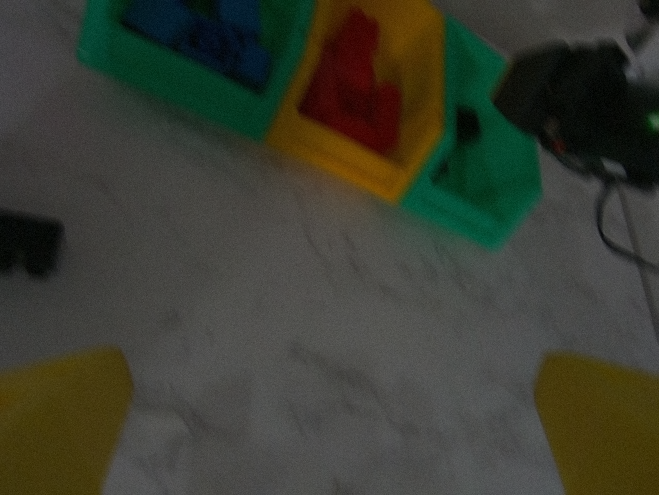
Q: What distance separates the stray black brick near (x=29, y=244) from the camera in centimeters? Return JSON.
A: {"estimate_cm": 19.4}
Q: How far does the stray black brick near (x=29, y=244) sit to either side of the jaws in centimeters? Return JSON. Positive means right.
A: {"right_cm": -14.8}
